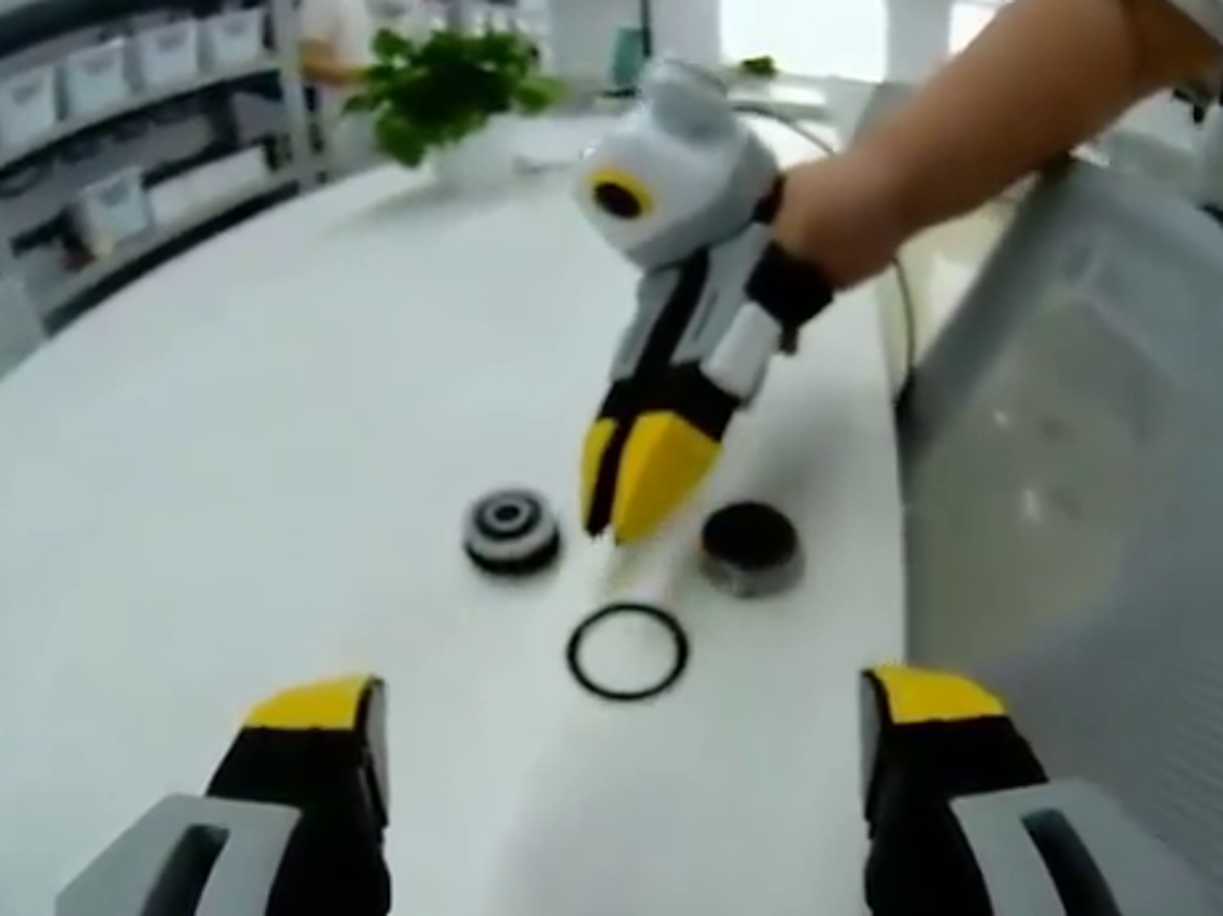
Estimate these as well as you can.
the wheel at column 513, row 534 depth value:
23.3 centimetres
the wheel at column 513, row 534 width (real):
4.1 centimetres
